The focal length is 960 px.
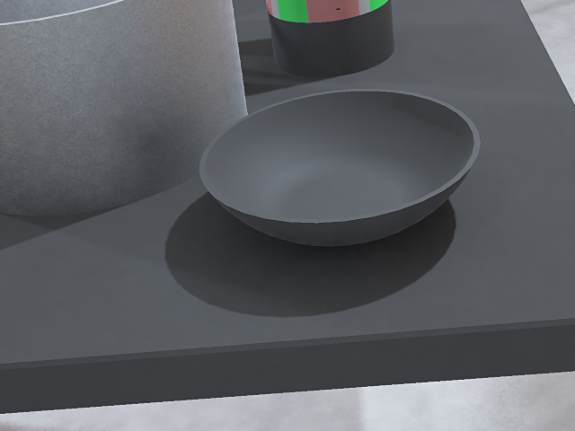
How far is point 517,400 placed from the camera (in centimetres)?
130.9

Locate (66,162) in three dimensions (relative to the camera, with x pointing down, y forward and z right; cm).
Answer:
(-2.9, 52.8, -12.2)

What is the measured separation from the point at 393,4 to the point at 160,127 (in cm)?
30.9

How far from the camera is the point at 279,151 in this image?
54.3 centimetres

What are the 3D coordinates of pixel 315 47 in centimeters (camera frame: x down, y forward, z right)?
(-11.5, 65.5, 1.9)

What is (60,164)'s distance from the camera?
1.734 feet

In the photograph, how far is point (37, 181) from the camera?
0.536 metres

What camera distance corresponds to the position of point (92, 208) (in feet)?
1.787

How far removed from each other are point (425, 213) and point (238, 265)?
0.097 metres

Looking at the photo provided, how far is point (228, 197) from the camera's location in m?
0.495

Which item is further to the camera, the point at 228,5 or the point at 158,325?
the point at 228,5

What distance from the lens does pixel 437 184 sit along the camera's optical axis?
0.498 m

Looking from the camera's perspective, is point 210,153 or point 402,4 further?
point 402,4

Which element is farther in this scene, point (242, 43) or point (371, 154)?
point (242, 43)

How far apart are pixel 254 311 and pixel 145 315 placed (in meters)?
0.053

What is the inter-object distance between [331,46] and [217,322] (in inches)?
10.83

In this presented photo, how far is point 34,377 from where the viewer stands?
437 mm
